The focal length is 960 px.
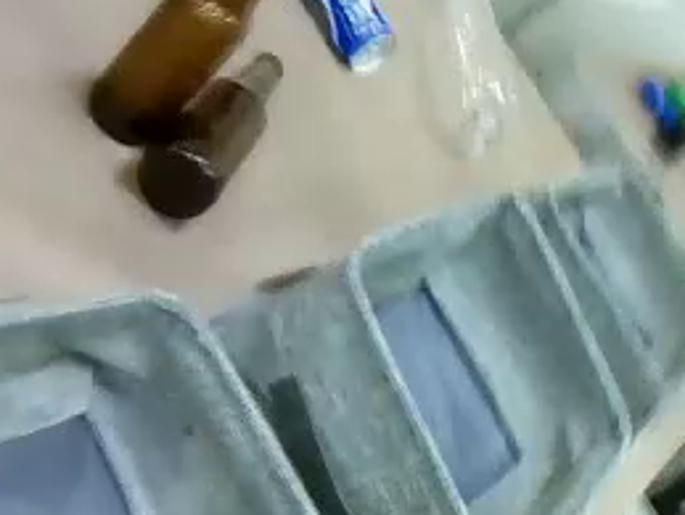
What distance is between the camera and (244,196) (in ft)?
2.216

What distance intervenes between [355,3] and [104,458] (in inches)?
21.49

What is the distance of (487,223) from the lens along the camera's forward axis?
2.392 ft

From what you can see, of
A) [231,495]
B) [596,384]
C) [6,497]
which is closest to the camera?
[6,497]

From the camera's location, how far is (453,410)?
0.694 meters

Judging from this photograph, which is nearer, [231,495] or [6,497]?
[6,497]

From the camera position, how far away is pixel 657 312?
1053 millimetres

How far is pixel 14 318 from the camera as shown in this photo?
38.2 centimetres

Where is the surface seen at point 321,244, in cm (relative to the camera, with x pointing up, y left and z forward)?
(1.0, 1.6, 70.9)

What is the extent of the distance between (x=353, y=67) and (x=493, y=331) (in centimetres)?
29.6

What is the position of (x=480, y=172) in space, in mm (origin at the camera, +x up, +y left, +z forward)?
(86, -139, 962)

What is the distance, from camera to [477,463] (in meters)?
0.680

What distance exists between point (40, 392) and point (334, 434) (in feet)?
0.510

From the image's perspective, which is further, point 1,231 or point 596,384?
point 596,384

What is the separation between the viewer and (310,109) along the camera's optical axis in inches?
31.43

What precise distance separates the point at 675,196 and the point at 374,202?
1434 millimetres

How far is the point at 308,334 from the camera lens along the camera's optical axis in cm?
50.5

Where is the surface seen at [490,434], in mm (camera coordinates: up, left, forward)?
(-134, -112, 714)

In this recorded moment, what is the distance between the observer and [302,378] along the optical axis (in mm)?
509

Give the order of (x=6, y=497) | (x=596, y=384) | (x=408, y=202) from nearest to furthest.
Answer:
(x=6, y=497)
(x=596, y=384)
(x=408, y=202)

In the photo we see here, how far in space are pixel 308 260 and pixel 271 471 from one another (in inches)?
10.11
